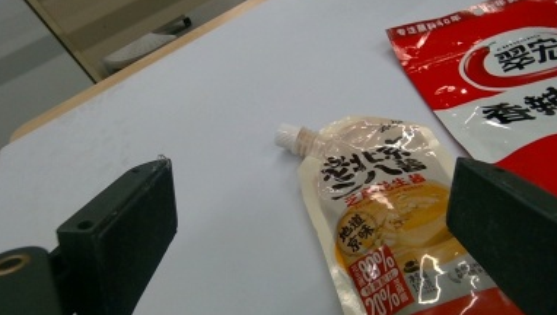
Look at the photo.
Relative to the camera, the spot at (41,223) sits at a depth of 261 millimetres.
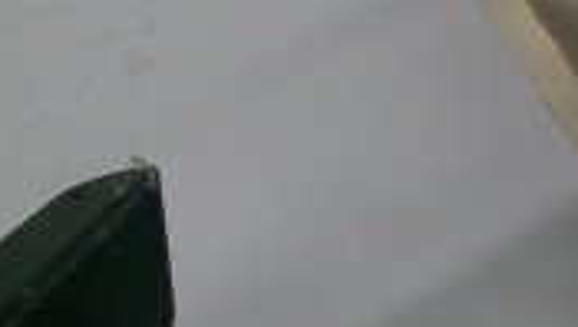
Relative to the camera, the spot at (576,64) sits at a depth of 122 millimetres.
